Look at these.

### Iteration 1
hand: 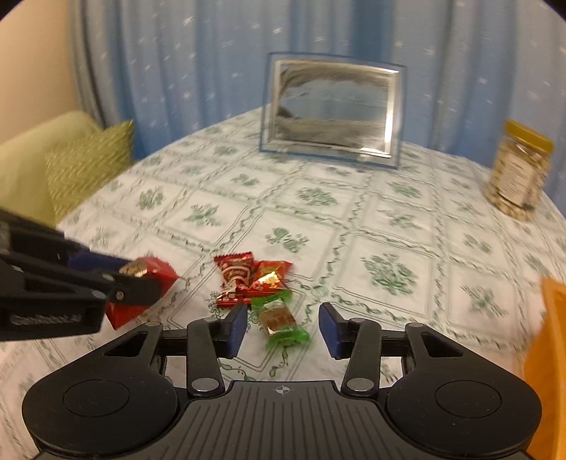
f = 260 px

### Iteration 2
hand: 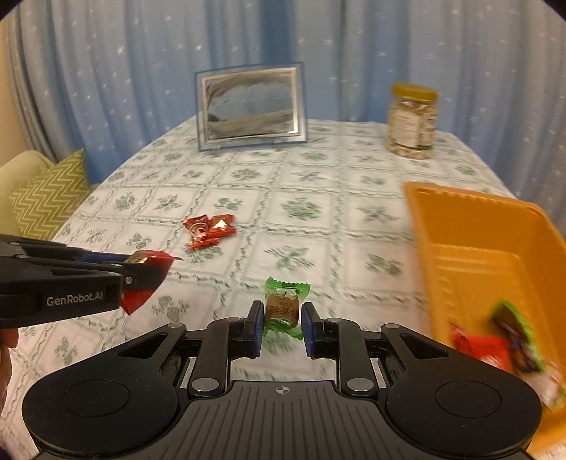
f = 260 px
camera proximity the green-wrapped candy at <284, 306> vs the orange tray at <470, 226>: green-wrapped candy
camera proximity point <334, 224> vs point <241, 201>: point <334, 224>
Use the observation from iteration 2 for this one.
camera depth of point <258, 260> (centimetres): 27.6
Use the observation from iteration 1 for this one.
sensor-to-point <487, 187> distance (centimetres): 32.9
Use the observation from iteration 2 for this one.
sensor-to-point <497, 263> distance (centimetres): 23.9
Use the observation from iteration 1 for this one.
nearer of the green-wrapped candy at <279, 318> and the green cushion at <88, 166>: green-wrapped candy
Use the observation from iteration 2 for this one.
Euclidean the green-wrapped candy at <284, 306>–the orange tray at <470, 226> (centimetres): 24.8
